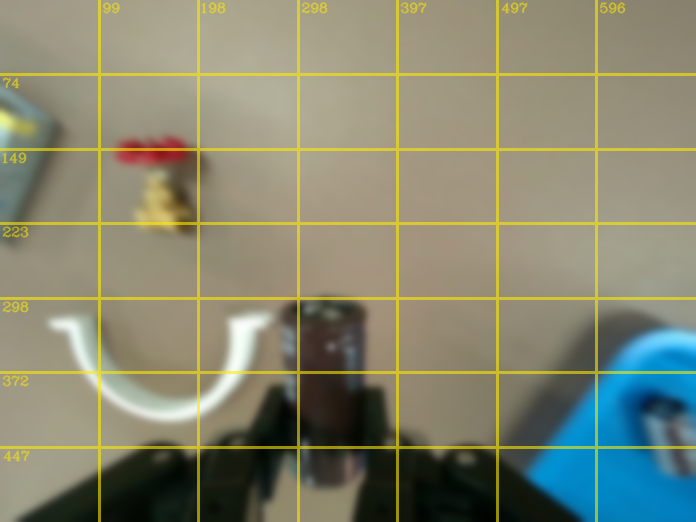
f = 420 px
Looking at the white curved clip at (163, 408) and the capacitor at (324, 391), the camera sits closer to the capacitor.
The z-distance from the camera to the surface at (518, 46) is 29.4 centimeters.
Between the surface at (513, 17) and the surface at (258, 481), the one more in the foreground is the surface at (258, 481).
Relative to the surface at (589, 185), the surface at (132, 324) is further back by 8.0 centimeters.
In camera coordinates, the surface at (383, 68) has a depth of 31.1 centimeters.
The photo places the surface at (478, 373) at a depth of 33.5 centimeters.
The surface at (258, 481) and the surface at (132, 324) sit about 32.2 centimeters from each other.
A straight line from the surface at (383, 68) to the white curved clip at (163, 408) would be 33.8 centimeters long.
